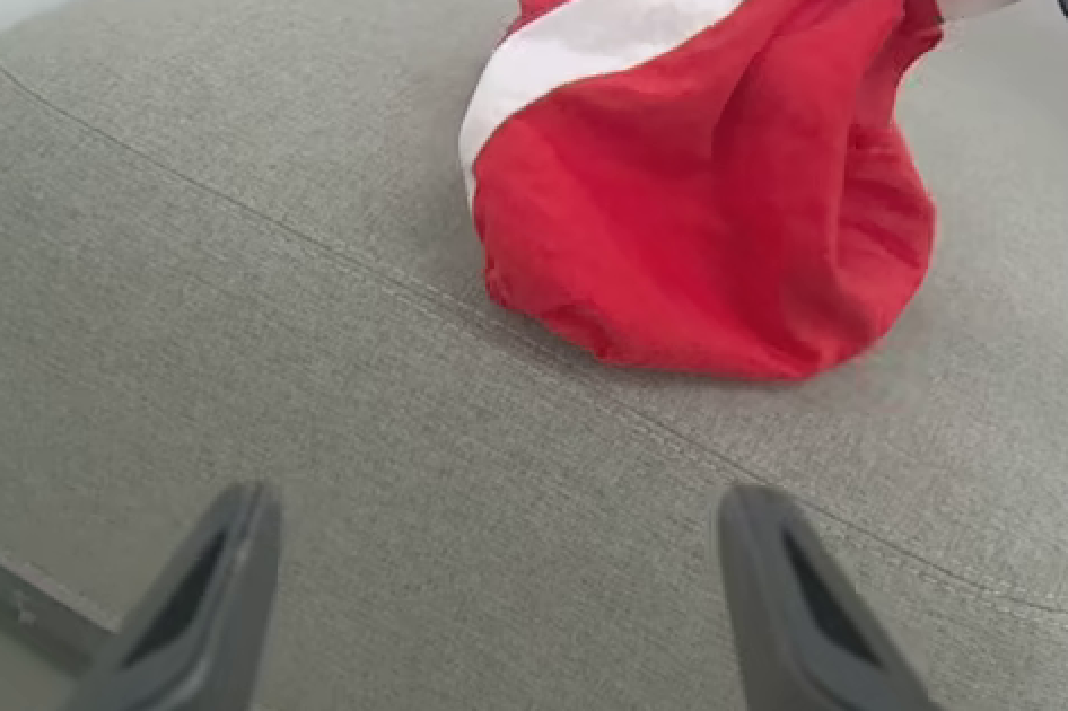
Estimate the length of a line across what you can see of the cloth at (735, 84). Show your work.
Actual size ~ 14.2 cm
Endpoints: (520, 14), (902, 139)
Apparent size = sqrt((902 - 520)**2 + (139 - 14)**2) = 402 px
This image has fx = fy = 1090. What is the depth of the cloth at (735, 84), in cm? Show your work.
Depth = focal length * actual size / apparent size = 1090 * 14.2 / 402 = 38.5 cm
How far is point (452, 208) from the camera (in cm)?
40.3
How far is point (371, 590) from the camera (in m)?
0.41
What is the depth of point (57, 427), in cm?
43.7
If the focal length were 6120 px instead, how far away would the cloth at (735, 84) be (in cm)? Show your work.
Depth = focal length * actual size / apparent size = 6120 * 14.2 / 402 = 216.2 cm
